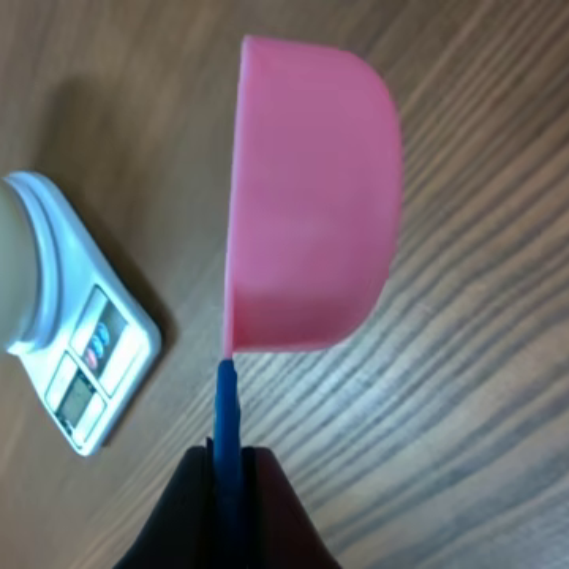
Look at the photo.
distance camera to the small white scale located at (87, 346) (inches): 14.5
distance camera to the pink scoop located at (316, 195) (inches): 3.8
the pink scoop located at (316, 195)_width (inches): 1.3
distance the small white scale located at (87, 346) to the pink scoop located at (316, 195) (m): 0.304
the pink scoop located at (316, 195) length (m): 0.062
